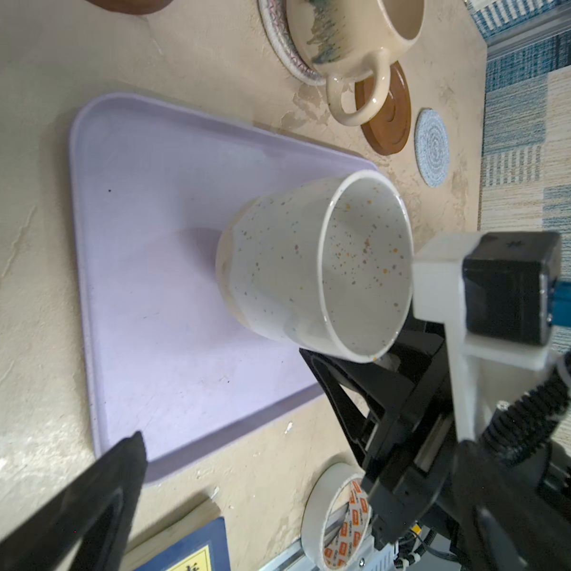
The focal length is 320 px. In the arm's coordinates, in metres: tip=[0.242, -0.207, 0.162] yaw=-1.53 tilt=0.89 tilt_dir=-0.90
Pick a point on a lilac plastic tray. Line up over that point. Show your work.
Lilac plastic tray: pixel (155, 346)
Spot straight below the gripper: (127, 366)
Gap right in the picture ~ 0.017 m
Gap up in the picture ~ 0.009 m
Picture right, in the arm's axes = (cos(yaw), sin(yaw)) = (cos(-1.53), sin(-1.53)) = (0.041, -0.999)
Picture up, in the arm's axes = (-sin(yaw), cos(yaw)) = (0.999, 0.041)
Move = gap right * picture right + gap up * picture up = 0.017 * (0.041, -0.999) + 0.009 * (0.999, 0.041) = (0.010, -0.017) m
Target = tip + move = (0.242, -0.207) + (0.010, -0.017) = (0.252, -0.224) m
Length of the move = sqrt(0.010**2 + (-0.017)**2) = 0.01972 m
Lined up already (within 0.02 m)? 0.01972 < 0.02, so yes
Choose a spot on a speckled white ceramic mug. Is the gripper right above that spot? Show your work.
Speckled white ceramic mug: pixel (304, 267)
Spot straight below the gripper: (127, 366)
Gap right in the picture ~ 0.036 m
Gap up in the picture ~ 0.055 m
Picture right, in the arm's axes = (cos(yaw), sin(yaw)) = (cos(-1.53), sin(-1.53)) = (0.041, -0.999)
Picture up, in the arm's axes = (-sin(yaw), cos(yaw)) = (0.999, 0.041)
Move = gap right * picture right + gap up * picture up = 0.036 * (0.041, -0.999) + 0.055 * (0.999, 0.041) = (0.056, -0.034) m
Target = tip + move = (0.242, -0.207) + (0.056, -0.034) = (0.298, -0.241) m
Length of the move = sqrt(0.056**2 + (-0.034)**2) = 0.066 m
Lined up (within 0.02 m)? 0.066 >= 0.02, so no
